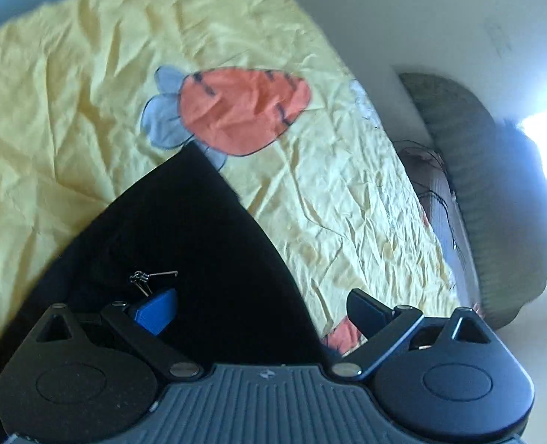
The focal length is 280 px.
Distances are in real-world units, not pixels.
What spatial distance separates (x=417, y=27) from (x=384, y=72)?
0.917 feet

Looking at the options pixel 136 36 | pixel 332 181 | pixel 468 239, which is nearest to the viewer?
pixel 136 36

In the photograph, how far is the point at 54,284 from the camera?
11.3cm

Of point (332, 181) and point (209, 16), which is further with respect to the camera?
point (332, 181)

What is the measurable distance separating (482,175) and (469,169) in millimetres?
86

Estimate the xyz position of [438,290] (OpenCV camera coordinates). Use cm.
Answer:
(41.9, 17.1, 59.8)

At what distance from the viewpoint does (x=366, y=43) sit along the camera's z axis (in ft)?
3.26

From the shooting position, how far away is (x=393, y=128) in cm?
119.3

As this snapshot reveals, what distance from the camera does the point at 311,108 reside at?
33.2 cm

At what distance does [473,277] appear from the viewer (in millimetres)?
1379

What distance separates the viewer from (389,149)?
521mm

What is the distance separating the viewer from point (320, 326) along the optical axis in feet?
0.87

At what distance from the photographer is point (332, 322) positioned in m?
0.28

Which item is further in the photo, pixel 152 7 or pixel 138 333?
pixel 152 7

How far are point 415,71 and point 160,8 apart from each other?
1166 mm

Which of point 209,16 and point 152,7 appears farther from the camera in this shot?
point 209,16

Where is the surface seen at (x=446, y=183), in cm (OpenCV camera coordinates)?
(78.7, -17.7, 107.2)

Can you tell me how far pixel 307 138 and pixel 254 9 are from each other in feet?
0.68

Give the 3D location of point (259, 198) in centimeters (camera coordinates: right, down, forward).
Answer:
(-1.2, -2.1, 23.7)

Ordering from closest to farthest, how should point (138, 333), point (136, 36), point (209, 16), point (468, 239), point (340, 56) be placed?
point (138, 333)
point (136, 36)
point (209, 16)
point (340, 56)
point (468, 239)

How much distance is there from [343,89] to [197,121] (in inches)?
12.85

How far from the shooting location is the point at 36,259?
0.11m

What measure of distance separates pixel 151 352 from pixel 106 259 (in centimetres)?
9.1
